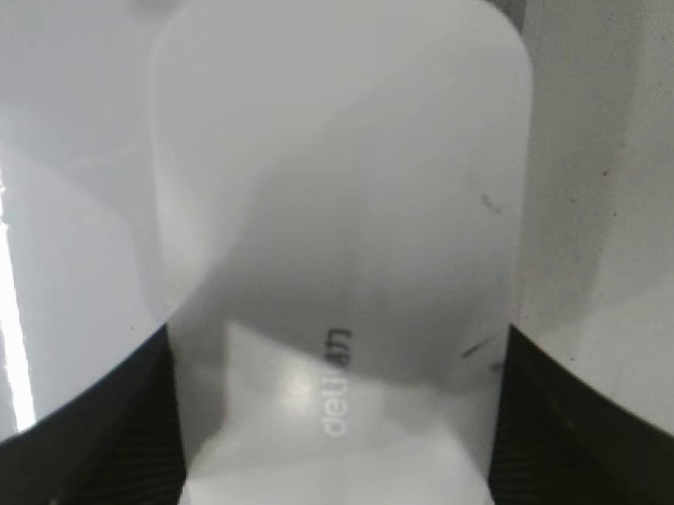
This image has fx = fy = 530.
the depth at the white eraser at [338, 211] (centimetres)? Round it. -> 9 cm.
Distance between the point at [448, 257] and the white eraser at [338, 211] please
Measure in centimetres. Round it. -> 2 cm.
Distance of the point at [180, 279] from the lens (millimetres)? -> 93 mm.
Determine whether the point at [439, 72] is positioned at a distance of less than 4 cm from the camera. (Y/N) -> N.
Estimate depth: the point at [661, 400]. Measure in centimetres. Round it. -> 17 cm.
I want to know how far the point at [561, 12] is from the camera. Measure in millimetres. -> 132 mm.
